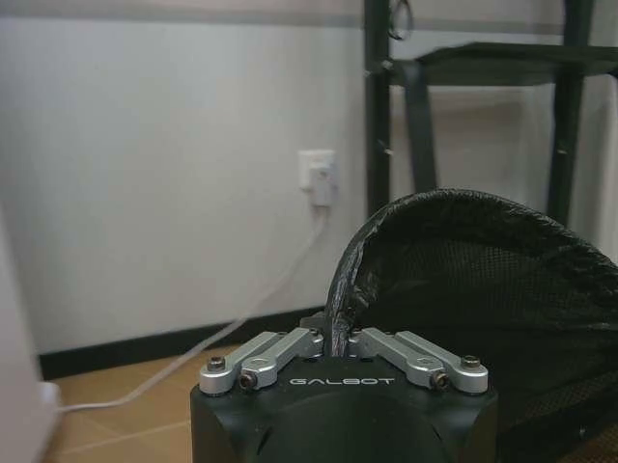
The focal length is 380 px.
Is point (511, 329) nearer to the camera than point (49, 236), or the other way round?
Point (511, 329).
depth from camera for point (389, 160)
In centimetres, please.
Roughly 74.6 cm.
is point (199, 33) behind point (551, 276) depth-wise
Yes.
